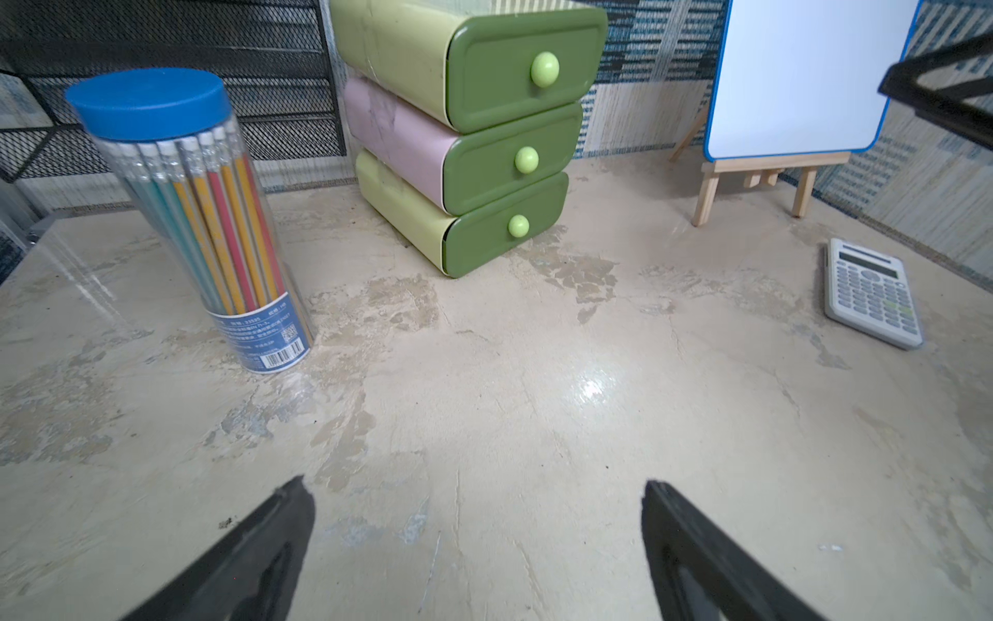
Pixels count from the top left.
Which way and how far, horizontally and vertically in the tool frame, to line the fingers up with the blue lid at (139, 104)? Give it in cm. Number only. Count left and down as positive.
[+16.4, -9.2]
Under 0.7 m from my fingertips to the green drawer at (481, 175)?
Yes
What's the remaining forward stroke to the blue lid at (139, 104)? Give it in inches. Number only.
5.0
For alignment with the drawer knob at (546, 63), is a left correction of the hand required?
No
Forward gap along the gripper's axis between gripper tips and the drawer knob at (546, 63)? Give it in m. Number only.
0.269
